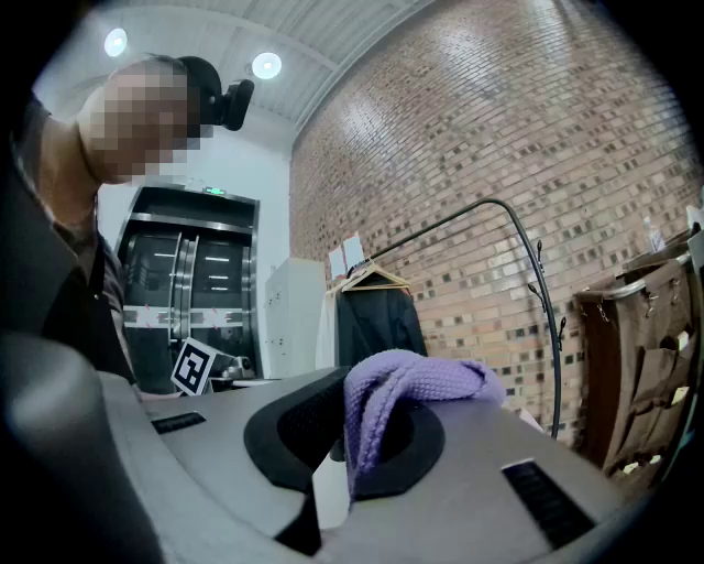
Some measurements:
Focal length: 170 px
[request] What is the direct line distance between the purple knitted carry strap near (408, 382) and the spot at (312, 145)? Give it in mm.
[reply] roughly 3217 millimeters
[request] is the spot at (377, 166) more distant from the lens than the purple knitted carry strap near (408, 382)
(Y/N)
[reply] Y
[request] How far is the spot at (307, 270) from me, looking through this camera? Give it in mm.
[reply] roughly 1591 millimeters
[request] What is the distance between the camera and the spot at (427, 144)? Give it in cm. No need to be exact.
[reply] roughly 95 centimeters
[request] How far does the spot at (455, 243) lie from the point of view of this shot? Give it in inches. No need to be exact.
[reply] roughly 33 inches
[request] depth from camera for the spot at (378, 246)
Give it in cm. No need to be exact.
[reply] roughly 125 centimeters
